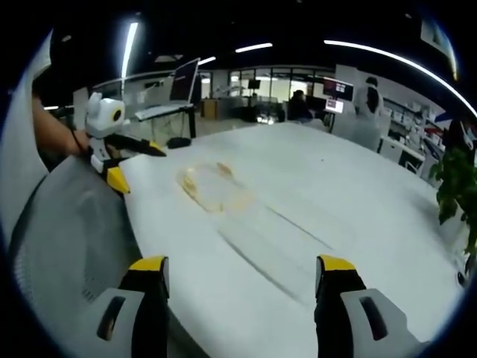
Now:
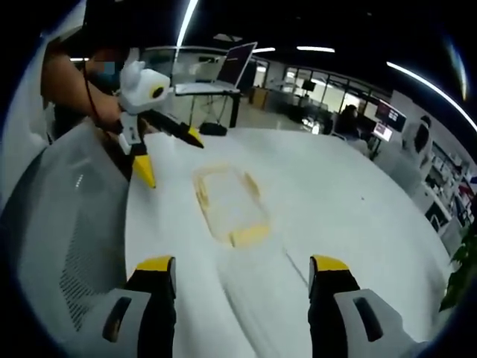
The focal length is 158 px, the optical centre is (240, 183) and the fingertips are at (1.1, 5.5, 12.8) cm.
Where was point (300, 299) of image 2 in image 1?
[296, 238]
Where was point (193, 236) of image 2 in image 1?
[190, 214]
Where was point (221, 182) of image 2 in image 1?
[200, 175]
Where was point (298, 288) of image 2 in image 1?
[290, 230]
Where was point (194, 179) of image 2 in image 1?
[176, 179]
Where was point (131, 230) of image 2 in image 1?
[135, 226]
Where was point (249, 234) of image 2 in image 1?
[234, 202]
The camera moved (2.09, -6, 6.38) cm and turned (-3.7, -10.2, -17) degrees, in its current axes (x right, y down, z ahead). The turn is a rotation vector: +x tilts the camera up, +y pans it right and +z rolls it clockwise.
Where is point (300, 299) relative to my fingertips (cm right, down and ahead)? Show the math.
Same point in image 1: (296, 238)
Lens distortion: too large to triangulate
Estimated depth ~ 16.3 cm
Right of the camera ~ 8.3 cm
Down from the camera ~ 16.0 cm
Offset = (right, down, depth) - fingertips = (8.3, 16.0, 16.3) - (1.1, 5.5, 12.8) = (7.2, 10.5, 3.5) cm
Between the fingers? no
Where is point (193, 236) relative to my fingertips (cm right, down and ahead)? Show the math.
Same point in image 1: (190, 214)
Lens distortion: small
With the camera's turn undone = (190, 214) rotated by (3.7, 10.2, 17) degrees = (215, 191)
Shift in y = 191 - 236 = -45 px
Pixels from centre = 191 - 183 = 8 px
Depth = (focal length * move down - pixels from centre * move ahead) / shift = (158 * (-6) - 8 * 6.38) / (-45) = (-948 - 51.04) / (-45) = -999.04 / (-45) = 22.2 cm
Right of the camera ~ -7.1 cm
Down from the camera ~ 8.0 cm
Offset = (right, down, depth) - fingertips = (-7.1, 8.0, 22.2) - (1.1, 5.5, 12.8) = (-8.2, 2.5, 9.4) cm
Between the fingers? no
